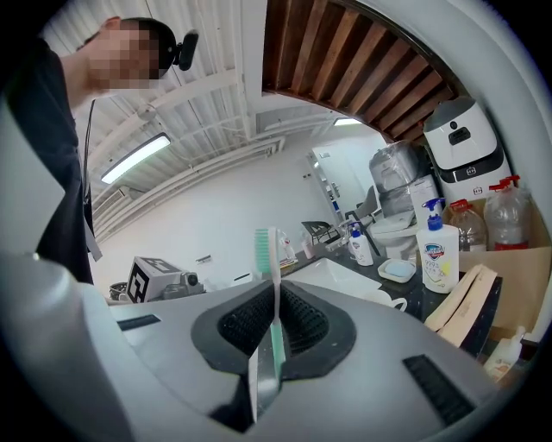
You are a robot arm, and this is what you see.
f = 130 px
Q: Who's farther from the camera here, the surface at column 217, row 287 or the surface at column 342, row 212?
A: The surface at column 342, row 212, I'd say.
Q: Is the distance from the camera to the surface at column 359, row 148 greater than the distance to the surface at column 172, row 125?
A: Yes.
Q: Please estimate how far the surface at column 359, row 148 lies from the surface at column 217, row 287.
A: It's about 4.70 m.
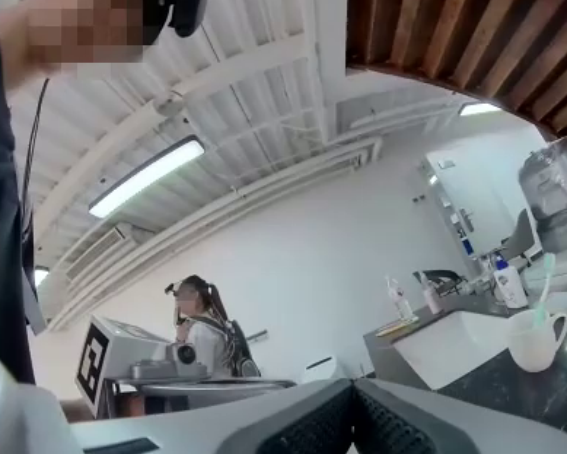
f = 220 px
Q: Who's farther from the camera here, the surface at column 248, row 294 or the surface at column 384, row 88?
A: The surface at column 248, row 294, I'd say.
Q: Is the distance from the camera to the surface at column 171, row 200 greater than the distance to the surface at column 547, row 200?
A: Yes.
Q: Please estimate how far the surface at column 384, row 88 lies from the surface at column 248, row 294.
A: It's about 2.67 m.
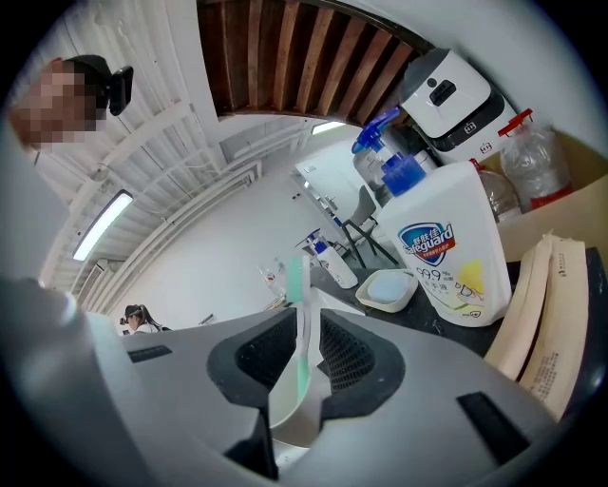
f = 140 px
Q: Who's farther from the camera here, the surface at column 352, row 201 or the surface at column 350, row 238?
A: The surface at column 352, row 201, I'd say.
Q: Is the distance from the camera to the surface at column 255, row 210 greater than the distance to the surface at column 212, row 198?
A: Yes.
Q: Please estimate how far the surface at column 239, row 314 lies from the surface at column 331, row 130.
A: It's about 4.66 m.
